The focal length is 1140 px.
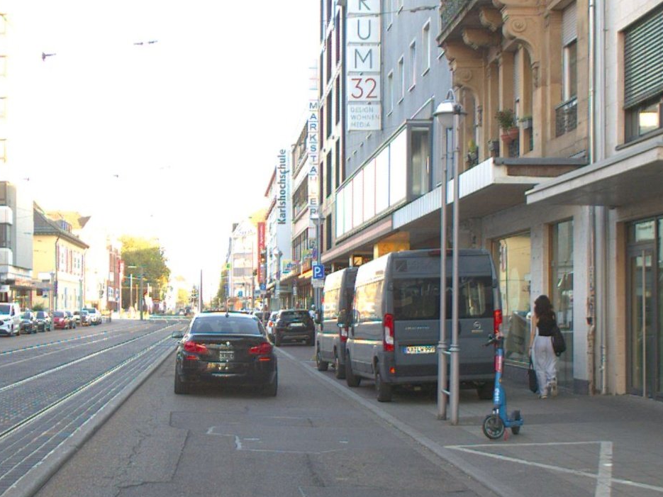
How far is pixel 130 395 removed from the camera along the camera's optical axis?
64.8 feet

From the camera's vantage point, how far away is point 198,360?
19.7 m

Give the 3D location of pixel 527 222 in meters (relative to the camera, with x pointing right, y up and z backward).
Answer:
(4.15, 0.51, -24.87)

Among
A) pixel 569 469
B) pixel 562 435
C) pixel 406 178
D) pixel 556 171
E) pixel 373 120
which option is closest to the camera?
pixel 569 469

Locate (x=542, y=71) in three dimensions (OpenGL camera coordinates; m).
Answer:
(4.27, 3.43, -23.92)

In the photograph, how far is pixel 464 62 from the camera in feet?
95.1

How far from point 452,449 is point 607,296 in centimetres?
747

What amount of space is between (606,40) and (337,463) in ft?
36.0

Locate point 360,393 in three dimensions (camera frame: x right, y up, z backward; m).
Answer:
(0.55, -2.66, -21.91)

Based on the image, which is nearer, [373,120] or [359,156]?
[373,120]

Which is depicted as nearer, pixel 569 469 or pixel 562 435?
pixel 569 469

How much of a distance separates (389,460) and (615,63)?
995 cm

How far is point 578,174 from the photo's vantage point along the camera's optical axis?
17256mm

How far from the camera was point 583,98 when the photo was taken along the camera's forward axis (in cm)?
2122

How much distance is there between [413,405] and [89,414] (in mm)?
5766

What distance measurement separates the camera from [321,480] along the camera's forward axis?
425 inches

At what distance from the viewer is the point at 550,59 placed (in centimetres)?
2374

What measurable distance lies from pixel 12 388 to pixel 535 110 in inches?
470

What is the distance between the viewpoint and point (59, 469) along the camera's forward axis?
10.4 metres

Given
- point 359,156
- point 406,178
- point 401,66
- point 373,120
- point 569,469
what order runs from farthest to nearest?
point 359,156 → point 373,120 → point 401,66 → point 406,178 → point 569,469

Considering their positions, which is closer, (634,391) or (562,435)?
(562,435)

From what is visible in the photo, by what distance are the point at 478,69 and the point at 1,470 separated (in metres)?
20.8

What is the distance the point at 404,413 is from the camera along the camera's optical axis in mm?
17763
